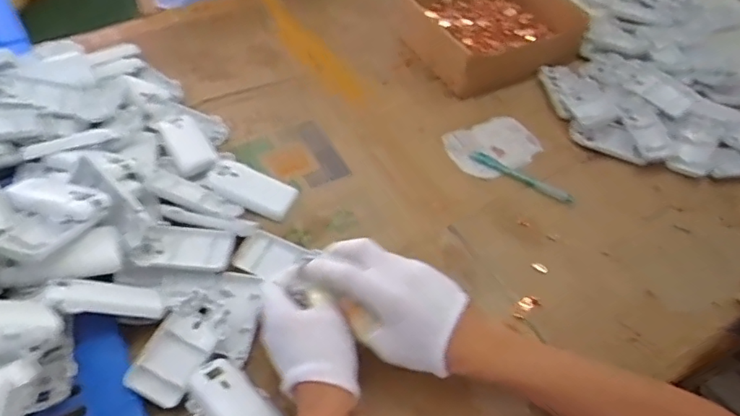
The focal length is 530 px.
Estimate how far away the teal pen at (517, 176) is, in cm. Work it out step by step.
Edges: (471, 153), (572, 201)
True span across the view: about 13.5 cm
Apparent span = sqrt((572 - 471)^2 + (201 - 153)^2) = 112 px
Depth = focal length * true span / apparent span = 530 * 13.5 / 112 = 63.9 cm
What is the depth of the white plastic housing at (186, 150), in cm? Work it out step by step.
Edges: (163, 120), (197, 175)
True span across the view: about 7.4 cm
Apparent span = sqrt((197 - 163)^2 + (175 - 120)^2) = 65 px
Depth = focal length * true span / apparent span = 530 * 7.4 / 65 = 60.3 cm
